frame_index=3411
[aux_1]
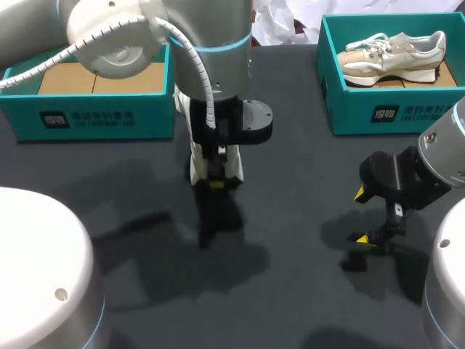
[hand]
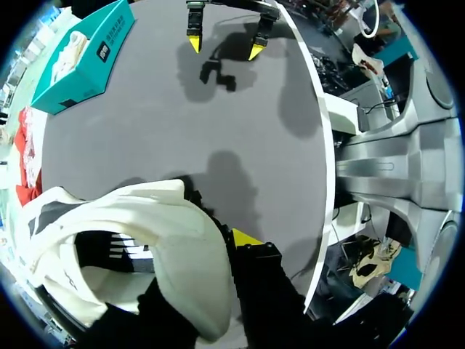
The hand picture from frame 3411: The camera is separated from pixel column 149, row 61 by 29.3 centimeters.
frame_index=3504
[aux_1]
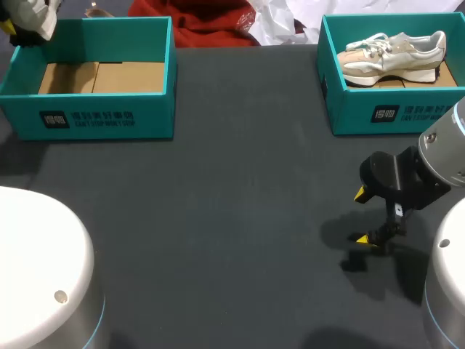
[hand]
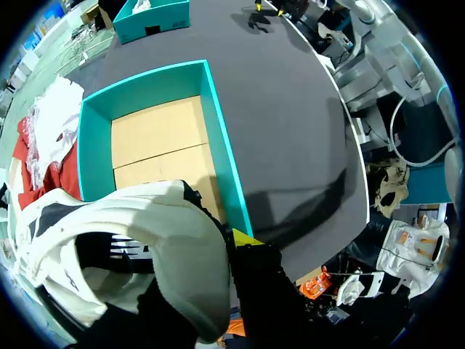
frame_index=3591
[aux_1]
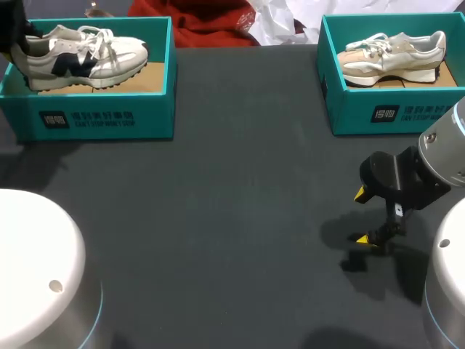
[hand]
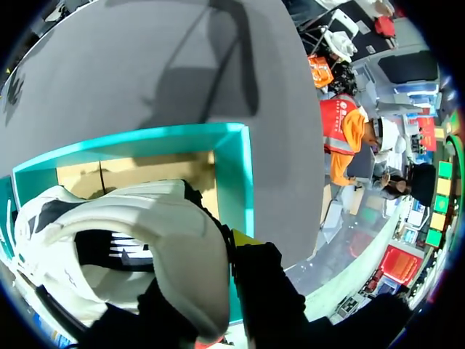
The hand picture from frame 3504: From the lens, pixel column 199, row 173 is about 36.4 centimeters away.
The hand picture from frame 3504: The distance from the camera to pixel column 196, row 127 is 37.2 centimeters.
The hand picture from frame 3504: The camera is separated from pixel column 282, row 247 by 39.4 centimeters.
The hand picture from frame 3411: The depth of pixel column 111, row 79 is 27.7 centimeters.
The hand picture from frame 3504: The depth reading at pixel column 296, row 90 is 45.1 centimeters.
